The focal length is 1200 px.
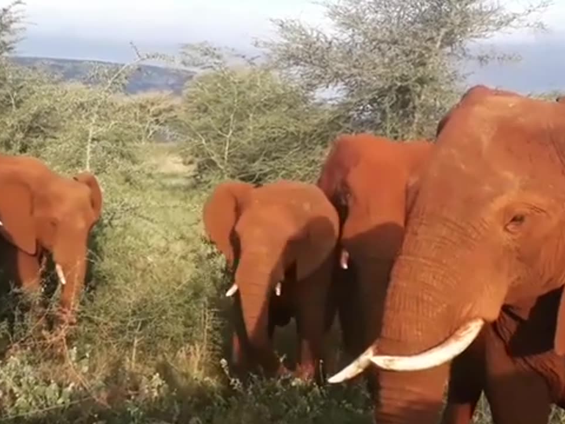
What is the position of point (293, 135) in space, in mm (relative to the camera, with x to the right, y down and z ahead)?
(154, -1031, 16058)

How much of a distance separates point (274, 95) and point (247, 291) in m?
9.06

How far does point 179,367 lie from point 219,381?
0.91 ft

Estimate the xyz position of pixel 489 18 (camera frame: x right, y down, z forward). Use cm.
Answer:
(285, -266, 1652)

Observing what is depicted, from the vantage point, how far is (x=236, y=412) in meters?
6.66

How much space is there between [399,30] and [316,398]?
10.2 m

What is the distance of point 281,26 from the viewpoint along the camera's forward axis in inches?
674

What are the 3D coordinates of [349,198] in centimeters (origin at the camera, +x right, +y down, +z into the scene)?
(48, -9, 857)

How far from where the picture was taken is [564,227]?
398 cm

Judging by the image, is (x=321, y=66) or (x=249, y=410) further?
(x=321, y=66)

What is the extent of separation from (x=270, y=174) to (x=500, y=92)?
438 inches

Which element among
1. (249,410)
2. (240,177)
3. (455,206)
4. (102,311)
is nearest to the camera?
(455,206)

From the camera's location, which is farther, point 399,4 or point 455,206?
point 399,4

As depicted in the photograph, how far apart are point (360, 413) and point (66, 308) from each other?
242cm

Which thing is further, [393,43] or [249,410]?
[393,43]

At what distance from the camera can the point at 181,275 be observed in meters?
9.50

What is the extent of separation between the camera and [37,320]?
25.0ft

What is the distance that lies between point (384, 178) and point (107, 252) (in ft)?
9.72

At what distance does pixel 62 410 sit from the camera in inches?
229

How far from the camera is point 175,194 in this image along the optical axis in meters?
17.6

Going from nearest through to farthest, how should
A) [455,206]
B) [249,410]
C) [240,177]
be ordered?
[455,206], [249,410], [240,177]

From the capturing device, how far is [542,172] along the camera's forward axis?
3.96 meters

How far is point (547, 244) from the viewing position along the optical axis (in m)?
3.97
